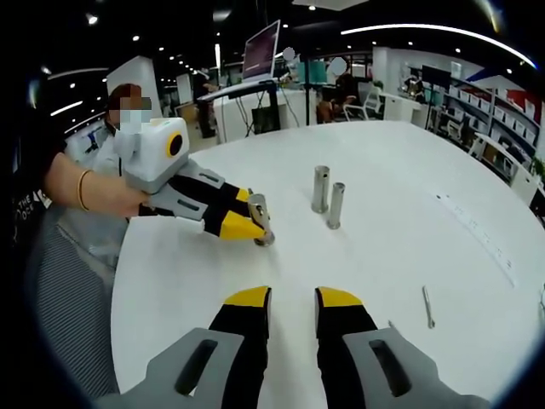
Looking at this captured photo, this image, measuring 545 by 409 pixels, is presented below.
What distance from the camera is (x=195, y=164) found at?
20.5 cm

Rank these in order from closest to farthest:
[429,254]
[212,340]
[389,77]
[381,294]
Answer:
[212,340], [381,294], [429,254], [389,77]

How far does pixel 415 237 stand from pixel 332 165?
217 millimetres

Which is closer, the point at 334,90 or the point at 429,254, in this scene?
the point at 429,254

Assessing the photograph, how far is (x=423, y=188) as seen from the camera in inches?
11.02

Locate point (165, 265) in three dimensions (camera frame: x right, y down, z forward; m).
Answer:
(-0.157, 0.076, 0.193)

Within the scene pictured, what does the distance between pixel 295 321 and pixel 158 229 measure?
0.819 ft

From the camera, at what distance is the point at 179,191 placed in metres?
0.193

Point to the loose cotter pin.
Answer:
[427, 308]

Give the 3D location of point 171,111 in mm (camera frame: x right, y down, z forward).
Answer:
(-2862, -2455, 3439)

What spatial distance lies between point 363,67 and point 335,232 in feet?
20.602

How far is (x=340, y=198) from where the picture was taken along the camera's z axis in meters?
0.196

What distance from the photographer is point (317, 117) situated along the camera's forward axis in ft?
6.714

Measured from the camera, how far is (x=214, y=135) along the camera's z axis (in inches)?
123.17

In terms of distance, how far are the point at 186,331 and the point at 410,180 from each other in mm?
438

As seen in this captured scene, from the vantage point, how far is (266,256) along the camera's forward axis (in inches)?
7.98

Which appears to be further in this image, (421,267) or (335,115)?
(335,115)

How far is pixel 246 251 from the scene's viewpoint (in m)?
0.208
